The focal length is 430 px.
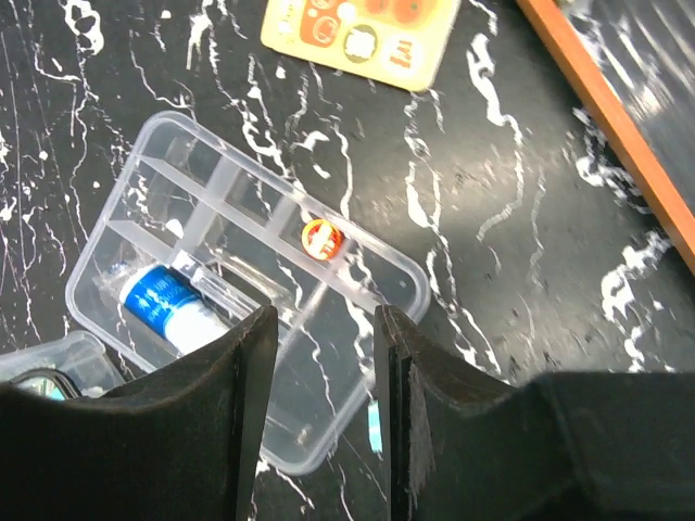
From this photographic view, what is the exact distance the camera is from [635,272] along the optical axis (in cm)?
24.1

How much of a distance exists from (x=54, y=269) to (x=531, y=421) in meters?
0.364

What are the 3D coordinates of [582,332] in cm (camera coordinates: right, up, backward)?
(13.8, -4.0, -25.0)

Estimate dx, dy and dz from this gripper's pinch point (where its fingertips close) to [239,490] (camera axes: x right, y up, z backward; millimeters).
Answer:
(-15, -32, 58)

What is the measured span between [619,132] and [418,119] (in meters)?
0.105

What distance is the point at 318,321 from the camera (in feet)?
0.918

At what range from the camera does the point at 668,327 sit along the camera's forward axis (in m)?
0.240

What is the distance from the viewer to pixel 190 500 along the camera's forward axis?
0.068m

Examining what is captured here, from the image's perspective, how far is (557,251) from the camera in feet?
0.813

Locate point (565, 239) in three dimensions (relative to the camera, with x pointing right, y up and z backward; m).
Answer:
(0.126, 0.015, -0.247)

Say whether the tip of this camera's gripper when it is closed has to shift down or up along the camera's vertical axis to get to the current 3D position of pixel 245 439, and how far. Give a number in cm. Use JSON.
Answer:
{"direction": "down", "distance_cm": 2.4}

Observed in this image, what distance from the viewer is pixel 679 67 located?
0.226 metres

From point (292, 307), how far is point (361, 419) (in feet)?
0.283

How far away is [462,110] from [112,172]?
24.0 cm

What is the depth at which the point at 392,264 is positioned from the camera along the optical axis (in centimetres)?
26.7

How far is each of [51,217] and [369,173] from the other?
9.37 inches

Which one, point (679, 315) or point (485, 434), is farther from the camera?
point (679, 315)

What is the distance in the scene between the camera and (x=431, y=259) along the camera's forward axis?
26.2cm

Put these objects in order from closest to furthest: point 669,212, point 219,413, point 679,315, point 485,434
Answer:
point 485,434 < point 219,413 < point 669,212 < point 679,315

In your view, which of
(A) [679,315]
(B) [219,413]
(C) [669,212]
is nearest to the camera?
(B) [219,413]

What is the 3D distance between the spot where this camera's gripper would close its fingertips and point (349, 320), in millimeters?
128

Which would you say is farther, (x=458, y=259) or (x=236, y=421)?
(x=458, y=259)

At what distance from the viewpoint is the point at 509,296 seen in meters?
0.256

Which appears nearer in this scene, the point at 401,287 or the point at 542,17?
the point at 542,17

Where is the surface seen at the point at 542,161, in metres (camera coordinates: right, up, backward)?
(0.112, 0.060, -0.245)

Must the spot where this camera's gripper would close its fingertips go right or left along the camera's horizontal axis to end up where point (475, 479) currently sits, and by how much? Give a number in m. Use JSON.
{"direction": "right", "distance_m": 0.024}

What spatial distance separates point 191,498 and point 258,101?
0.253 metres
